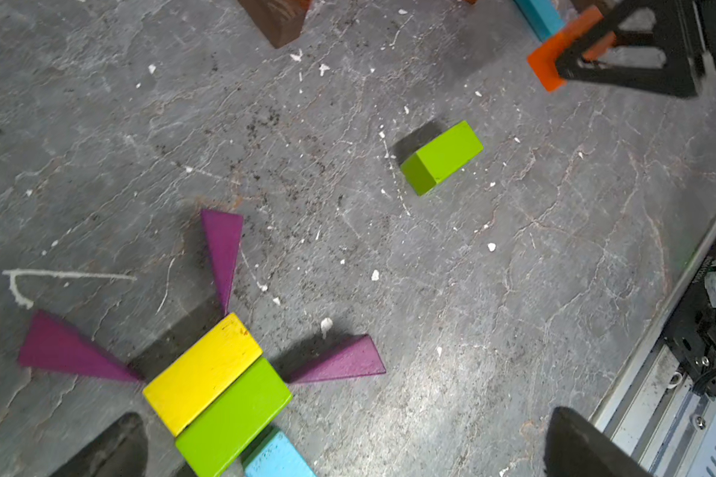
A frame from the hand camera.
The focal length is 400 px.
my fingertips and the yellow brick located at (181, 393): how far apart? Round it. Use a full sentence.
From the end effector fingertips to the yellow brick located at (181, 393) it is 16 cm.

How far is the green brick located at (225, 427) beyond where the jaws currently end, along the gripper axis? Round it. Use a full sentence.
Ignoring sideways offset, the green brick located at (225, 427) is ahead of the fingertips along the gripper's pointing direction by 8 cm.

need to line the fingers up with the green brick located at (225, 427), which way, left or right? Use a full sentence.
The side of the gripper that the green brick located at (225, 427) is on is the left.

